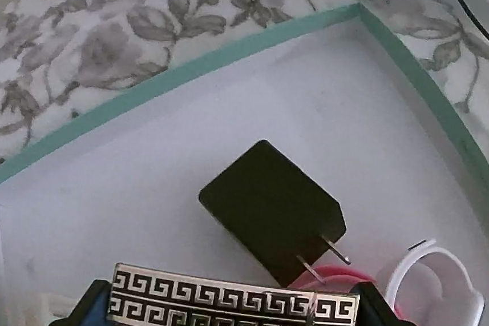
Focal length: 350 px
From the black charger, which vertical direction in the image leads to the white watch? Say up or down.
Down.

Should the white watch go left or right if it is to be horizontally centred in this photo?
Left.

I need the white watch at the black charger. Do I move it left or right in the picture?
Left.

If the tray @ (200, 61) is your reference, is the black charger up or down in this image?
Down.

